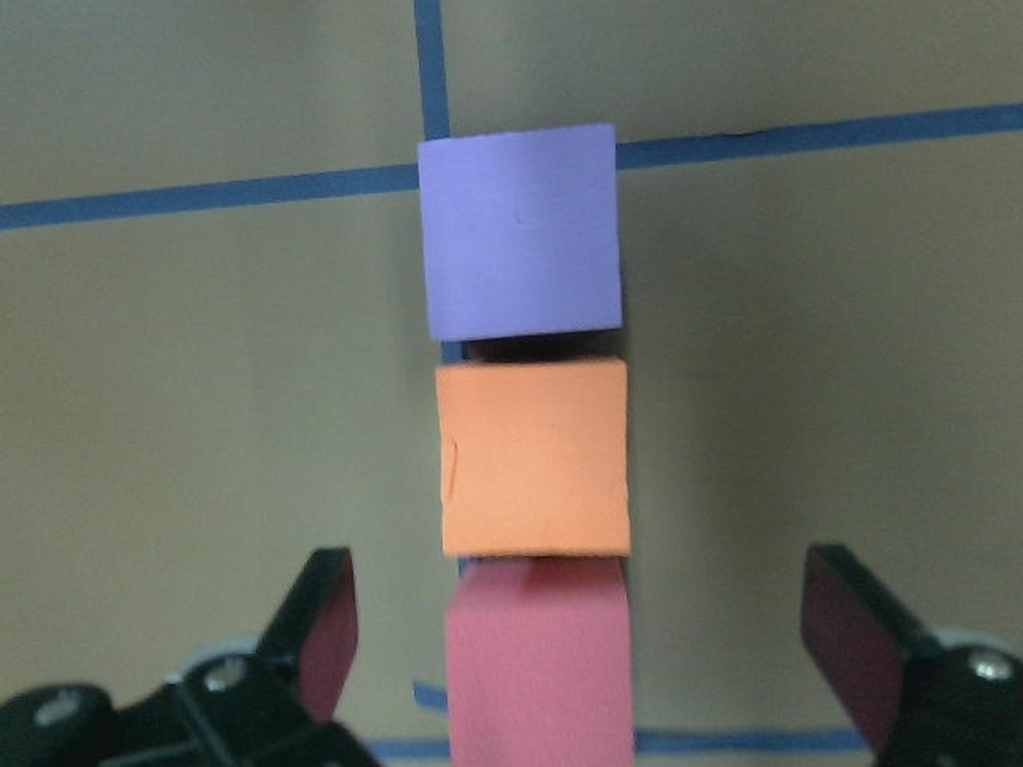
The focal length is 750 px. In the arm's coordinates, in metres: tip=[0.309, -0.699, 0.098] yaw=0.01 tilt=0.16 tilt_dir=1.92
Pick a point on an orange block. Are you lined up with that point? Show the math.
Orange block: at (534, 430)
Spot straight below the gripper: (579, 507)
Error right in the image: about -0.013 m
Error up in the image: about 0.022 m
Image right, in the arm's axes = (cos(yaw), sin(yaw)) = (cos(0.01), sin(0.01)) = (1.000, 0.010)
Image up, in the arm's axes = (-sin(yaw), cos(yaw)) = (-0.010, 1.000)
Move = error right * image right + error up * image up = -0.013 * (1.000, 0.010) + 0.022 * (-0.010, 1.000) = (-0.013, 0.022) m
Target = tip + move = (0.309, -0.699) + (-0.013, 0.022) = (0.296, -0.677) m
Length of the move = sqrt((-0.013)^2 + 0.022^2) = 0.026 m
Lined up (within 0.02 m)? 0.026 >= 0.02, so no
